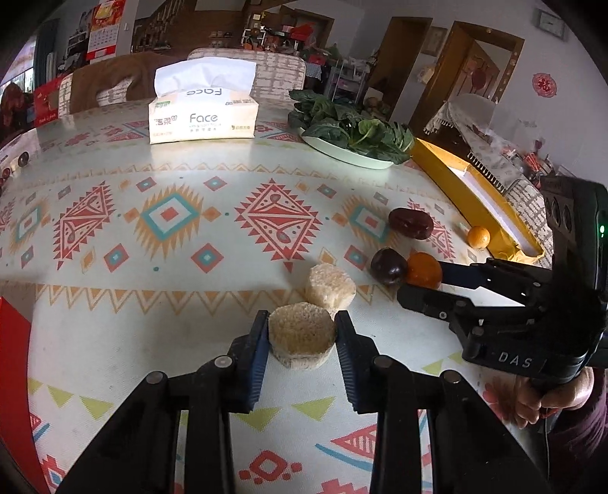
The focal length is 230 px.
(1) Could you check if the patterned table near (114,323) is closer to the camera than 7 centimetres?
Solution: No.
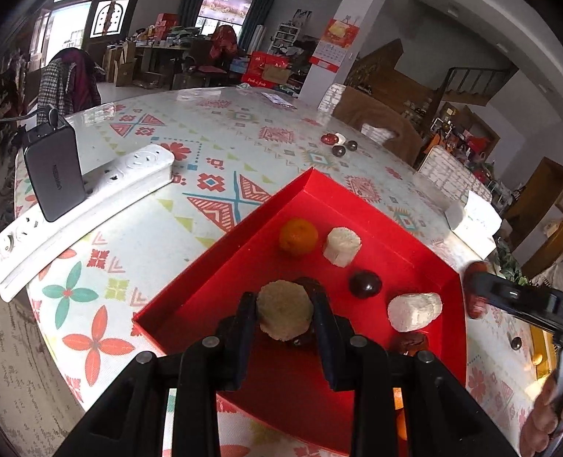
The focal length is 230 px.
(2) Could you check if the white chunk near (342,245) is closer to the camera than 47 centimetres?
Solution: Yes.
